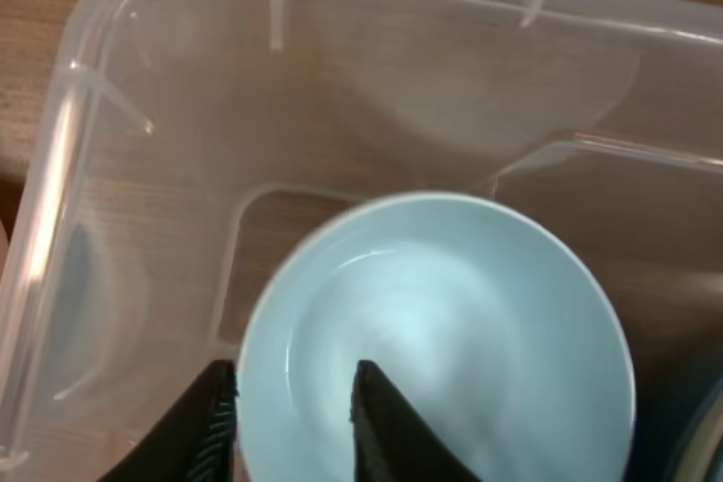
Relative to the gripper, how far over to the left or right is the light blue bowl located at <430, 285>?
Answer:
2.0 in to the right
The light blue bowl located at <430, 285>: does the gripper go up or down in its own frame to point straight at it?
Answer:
down
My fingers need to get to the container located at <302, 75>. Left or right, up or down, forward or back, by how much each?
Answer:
0.1 in to the right / 1.1 in up / 6.1 in forward
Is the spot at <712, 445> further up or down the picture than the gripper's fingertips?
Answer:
down
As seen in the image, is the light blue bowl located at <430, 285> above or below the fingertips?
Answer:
above
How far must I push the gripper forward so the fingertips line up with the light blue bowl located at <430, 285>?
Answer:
3.3 in
